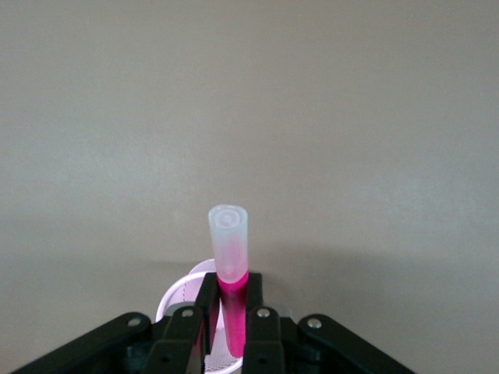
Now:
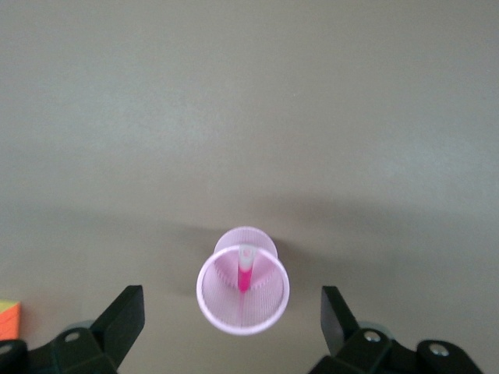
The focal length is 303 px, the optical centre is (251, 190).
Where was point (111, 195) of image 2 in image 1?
[71, 229]
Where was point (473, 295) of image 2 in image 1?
[467, 322]
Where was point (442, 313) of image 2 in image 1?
[437, 345]
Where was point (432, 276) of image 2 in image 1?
[421, 303]
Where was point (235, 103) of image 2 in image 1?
[202, 130]
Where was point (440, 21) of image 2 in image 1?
[395, 49]
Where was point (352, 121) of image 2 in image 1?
[321, 143]
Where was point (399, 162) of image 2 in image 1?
[372, 182]
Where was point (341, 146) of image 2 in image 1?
[311, 169]
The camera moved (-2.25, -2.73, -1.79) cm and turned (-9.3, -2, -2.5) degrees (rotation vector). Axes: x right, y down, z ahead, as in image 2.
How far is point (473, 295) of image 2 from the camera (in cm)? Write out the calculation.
Same point in image 1: (467, 322)
Lens distortion: small
Corrected for the turn = (467, 322) rotated by (9.3, 2, 2.5) degrees = (465, 278)
Shift in y = 278 - 295 = -17 px
Pixels from centre = 278 - 190 = 88 px
Depth = (focal length * move down - pixels from centre * move ahead) / shift = (303 * (-2.73) - 88 * (-1.79)) / (-17) = (-827.19 - (-157.52)) / (-17) = -669.67 / (-17) = 39.4 cm
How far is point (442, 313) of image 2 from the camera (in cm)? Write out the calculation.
Same point in image 1: (437, 345)
Lens distortion: small
Corrected for the turn = (437, 345) rotated by (9.3, 2, 2.5) degrees = (433, 297)
Shift in y = 297 - 313 = -16 px
Pixels from centre = 297 - 190 = 107 px
Depth = (focal length * move down - pixels from centre * move ahead) / shift = (303 * (-2.73) - 107 * (-1.79)) / (-16) = (-827.19 - (-191.53)) / (-16) = -635.66 / (-16) = 39.7 cm
